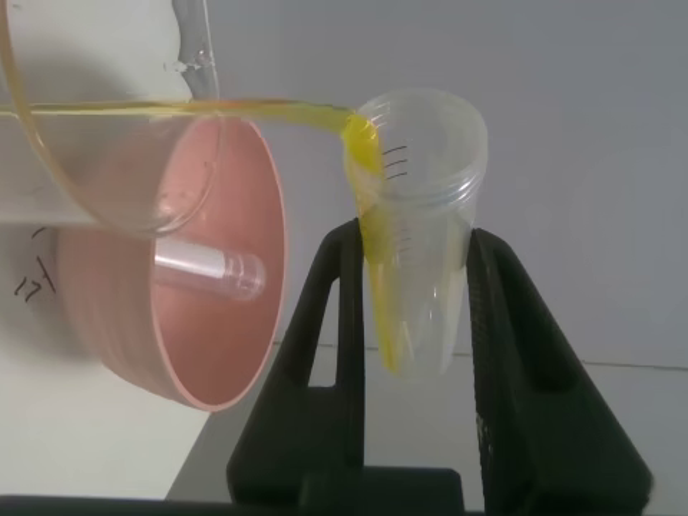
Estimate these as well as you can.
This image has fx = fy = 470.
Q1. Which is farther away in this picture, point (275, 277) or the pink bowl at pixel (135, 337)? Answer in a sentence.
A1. Of point (275, 277) and the pink bowl at pixel (135, 337), the one with the larger depth is point (275, 277).

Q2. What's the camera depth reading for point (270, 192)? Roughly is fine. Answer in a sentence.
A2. Measured from the camera, point (270, 192) is 11 inches away.

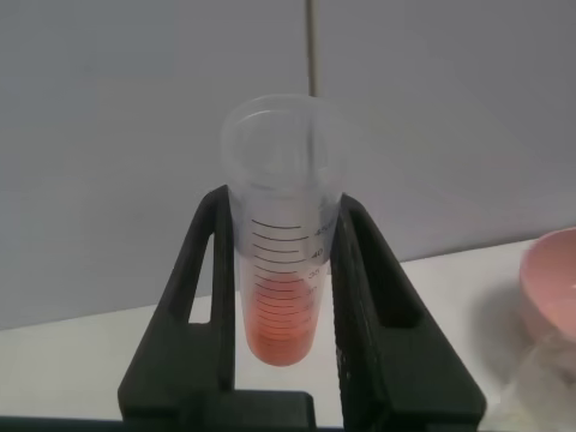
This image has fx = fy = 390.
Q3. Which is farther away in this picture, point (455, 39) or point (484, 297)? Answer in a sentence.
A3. Of point (455, 39) and point (484, 297), the one with the larger depth is point (484, 297).

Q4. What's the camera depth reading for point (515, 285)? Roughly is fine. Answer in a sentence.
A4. Measured from the camera, point (515, 285) is 17 inches away.

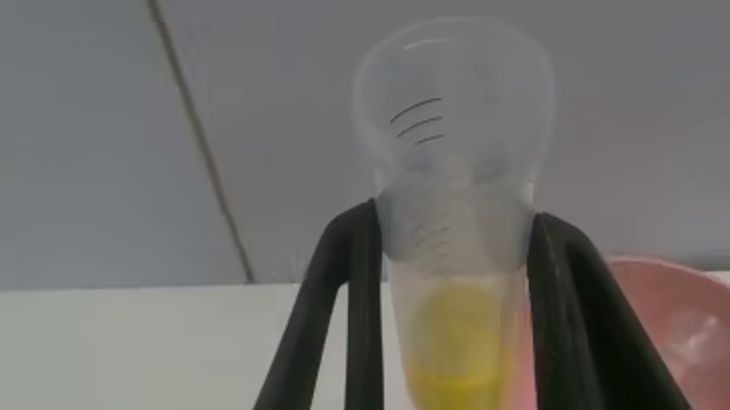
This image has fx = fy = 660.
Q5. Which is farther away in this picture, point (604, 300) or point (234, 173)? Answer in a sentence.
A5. Of point (604, 300) and point (234, 173), the one with the larger depth is point (234, 173).

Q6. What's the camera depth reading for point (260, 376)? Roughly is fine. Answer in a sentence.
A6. Measured from the camera, point (260, 376) is 15 inches away.

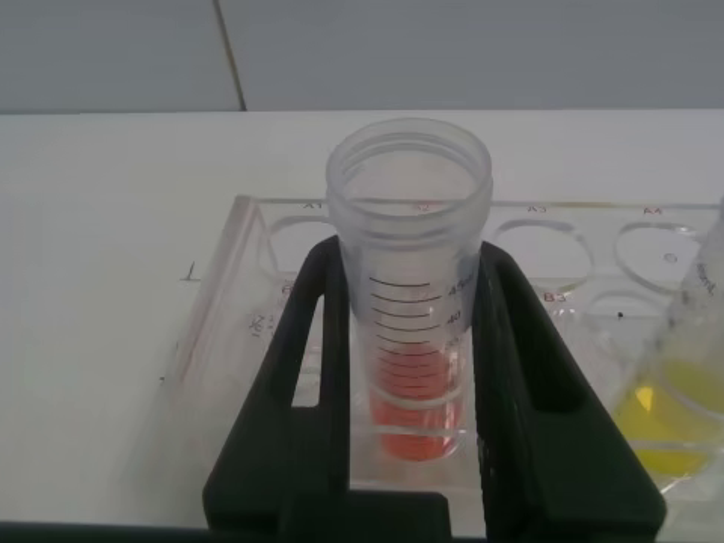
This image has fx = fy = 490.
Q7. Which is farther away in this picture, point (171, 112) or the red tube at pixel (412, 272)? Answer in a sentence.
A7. Of point (171, 112) and the red tube at pixel (412, 272), the one with the larger depth is point (171, 112).

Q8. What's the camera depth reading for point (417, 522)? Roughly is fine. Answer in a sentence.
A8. Measured from the camera, point (417, 522) is 2 inches away.

